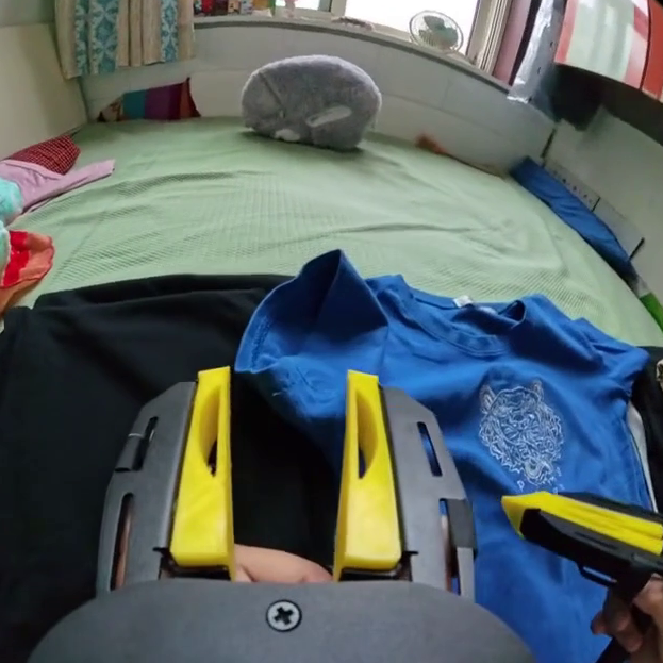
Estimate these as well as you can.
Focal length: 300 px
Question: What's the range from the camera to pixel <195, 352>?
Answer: 0.240 meters.

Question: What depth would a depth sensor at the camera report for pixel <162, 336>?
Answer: 0.243 meters.

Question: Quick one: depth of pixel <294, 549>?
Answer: 0.154 meters.

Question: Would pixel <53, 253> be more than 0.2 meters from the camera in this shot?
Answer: Yes.

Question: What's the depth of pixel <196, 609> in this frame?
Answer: 0.034 meters.

